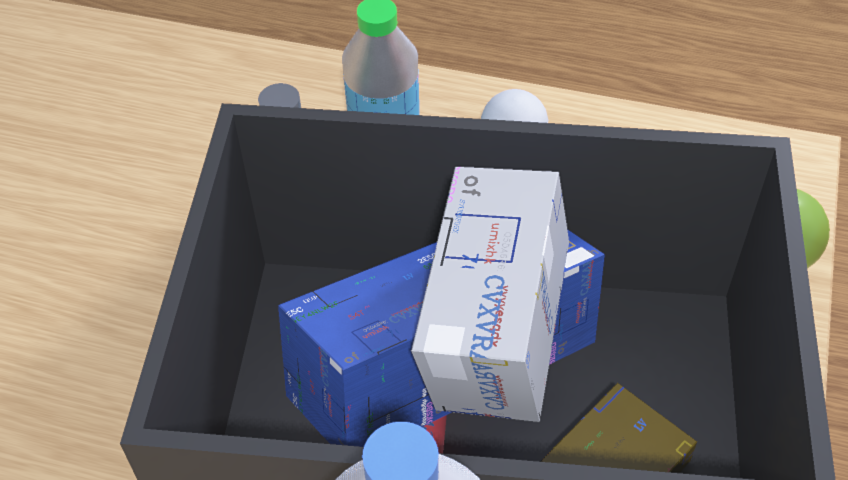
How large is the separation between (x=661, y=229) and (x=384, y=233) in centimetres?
20.4

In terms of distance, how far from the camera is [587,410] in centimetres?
80.6

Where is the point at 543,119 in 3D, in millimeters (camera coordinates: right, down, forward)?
(99, -100, 931)

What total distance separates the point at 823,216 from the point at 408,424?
1.660 feet

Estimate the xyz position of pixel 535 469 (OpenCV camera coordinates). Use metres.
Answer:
(0.059, 0.121, 0.595)

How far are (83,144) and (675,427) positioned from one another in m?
0.556

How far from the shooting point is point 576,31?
2049mm

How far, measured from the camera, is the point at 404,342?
65.4cm

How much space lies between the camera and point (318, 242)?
34.04 inches

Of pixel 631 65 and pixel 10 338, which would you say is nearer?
pixel 10 338

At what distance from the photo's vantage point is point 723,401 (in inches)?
31.84

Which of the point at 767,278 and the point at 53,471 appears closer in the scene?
the point at 767,278

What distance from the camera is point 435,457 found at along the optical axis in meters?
0.445

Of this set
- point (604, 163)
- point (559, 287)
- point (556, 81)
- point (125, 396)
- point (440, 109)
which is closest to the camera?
point (559, 287)

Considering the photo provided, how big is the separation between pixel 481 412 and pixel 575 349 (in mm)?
119

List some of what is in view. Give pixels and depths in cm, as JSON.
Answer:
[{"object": "box", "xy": [494, 293], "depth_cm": 62.7}]

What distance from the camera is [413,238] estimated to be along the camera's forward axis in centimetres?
84.9

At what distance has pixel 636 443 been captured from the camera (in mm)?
757
